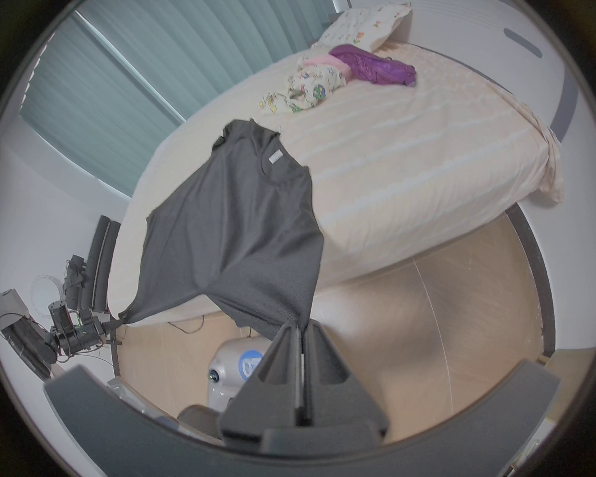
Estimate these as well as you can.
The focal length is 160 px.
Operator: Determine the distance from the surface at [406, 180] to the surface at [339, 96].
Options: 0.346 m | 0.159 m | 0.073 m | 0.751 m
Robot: 0.346 m
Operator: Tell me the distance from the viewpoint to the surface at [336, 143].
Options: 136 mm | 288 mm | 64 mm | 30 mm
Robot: 288 mm
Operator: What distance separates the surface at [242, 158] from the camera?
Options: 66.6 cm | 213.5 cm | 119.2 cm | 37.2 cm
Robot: 37.2 cm
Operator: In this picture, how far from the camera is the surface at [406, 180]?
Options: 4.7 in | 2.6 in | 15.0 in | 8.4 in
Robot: 8.4 in
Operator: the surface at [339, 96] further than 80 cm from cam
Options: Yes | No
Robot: No
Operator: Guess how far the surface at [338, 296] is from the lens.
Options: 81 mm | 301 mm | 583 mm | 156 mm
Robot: 583 mm
